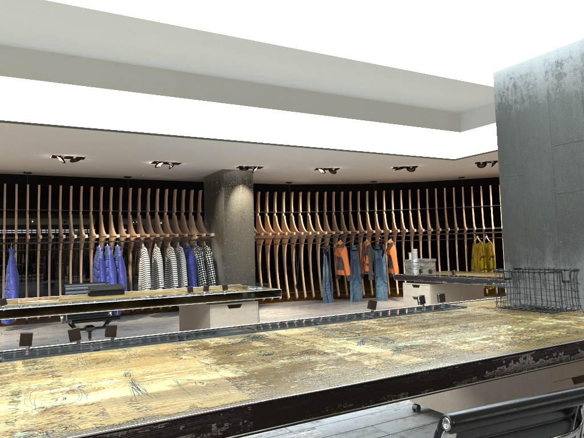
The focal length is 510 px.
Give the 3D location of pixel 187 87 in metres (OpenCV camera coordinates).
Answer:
(-0.91, -1.07, 4.42)

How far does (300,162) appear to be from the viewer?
9325 millimetres

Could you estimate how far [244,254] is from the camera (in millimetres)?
9865

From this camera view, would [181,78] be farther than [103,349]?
Yes

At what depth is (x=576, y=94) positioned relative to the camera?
338cm

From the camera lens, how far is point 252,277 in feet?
32.5

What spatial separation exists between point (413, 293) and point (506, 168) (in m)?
4.06

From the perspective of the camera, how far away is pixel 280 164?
9.46 meters

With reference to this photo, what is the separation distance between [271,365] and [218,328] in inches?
37.7

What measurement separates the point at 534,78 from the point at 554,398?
3.10 m

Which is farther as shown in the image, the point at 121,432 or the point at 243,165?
the point at 243,165

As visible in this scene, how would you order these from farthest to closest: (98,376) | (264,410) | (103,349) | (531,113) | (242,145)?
(242,145) > (531,113) > (103,349) > (98,376) > (264,410)

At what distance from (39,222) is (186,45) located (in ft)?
22.3

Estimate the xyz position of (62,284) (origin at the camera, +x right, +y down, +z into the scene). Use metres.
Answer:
(-7.10, 2.31, 15.64)

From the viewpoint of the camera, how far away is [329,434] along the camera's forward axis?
10.7 ft

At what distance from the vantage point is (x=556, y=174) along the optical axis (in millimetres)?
3500

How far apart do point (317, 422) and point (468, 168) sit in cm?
830

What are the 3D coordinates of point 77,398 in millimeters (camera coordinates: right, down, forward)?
(-691, 607, 1633)

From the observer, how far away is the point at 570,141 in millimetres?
3416

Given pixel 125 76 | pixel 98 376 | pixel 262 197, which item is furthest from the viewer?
pixel 262 197

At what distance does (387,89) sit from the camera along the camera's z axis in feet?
16.7

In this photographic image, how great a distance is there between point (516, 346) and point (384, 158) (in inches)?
278
